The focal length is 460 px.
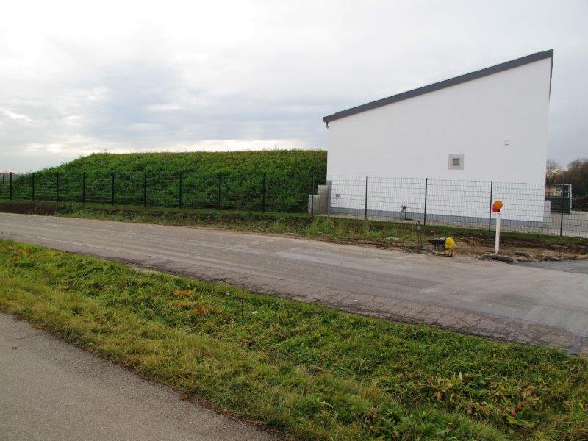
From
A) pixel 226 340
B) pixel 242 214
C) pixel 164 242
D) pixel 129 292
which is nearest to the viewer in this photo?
pixel 226 340

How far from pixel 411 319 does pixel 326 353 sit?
1.72 meters

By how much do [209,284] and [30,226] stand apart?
500 inches

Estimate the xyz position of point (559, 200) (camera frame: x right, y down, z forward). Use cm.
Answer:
(1320, -100, 2305)

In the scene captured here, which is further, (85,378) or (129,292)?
(129,292)

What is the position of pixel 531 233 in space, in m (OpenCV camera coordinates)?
(7.85, 0.42, 15.32)

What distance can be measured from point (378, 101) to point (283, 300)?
15.1 metres

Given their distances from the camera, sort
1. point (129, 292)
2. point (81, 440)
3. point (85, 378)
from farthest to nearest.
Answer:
point (129, 292)
point (85, 378)
point (81, 440)

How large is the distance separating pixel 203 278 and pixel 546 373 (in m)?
5.90

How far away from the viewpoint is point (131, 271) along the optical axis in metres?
8.91

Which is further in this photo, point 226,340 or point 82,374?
point 226,340

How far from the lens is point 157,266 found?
9898 millimetres

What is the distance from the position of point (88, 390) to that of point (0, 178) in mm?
34064

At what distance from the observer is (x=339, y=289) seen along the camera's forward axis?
7.97 m

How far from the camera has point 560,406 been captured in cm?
414

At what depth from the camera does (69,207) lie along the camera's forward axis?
24.0 m

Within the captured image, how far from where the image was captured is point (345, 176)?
68.6 ft

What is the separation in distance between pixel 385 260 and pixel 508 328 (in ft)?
16.8

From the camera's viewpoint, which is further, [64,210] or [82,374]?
[64,210]

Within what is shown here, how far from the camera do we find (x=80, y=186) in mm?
28422

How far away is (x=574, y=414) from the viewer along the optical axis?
394cm

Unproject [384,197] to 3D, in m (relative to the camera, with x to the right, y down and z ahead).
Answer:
(3.84, -0.99, 19.80)

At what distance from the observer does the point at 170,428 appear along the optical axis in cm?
362
